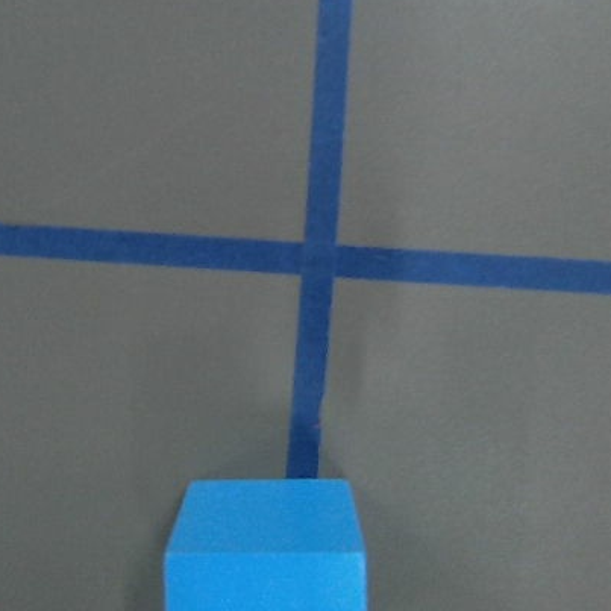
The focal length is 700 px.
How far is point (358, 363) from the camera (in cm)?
21.6
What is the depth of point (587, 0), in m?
0.207
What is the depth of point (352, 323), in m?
0.215
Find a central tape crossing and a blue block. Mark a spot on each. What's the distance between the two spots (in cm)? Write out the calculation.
Central tape crossing: at (317, 270), depth ≈ 21.5 cm
Blue block: at (256, 543), depth ≈ 17.4 cm
Offset in the image plane ≈ 6.9 cm
Depth offset = 21.5 − 17.4 = 4.1 cm
Distance = √(offset in the image plane² + depth offset²) = √(6.9² + 4.1²) = 8.0 cm
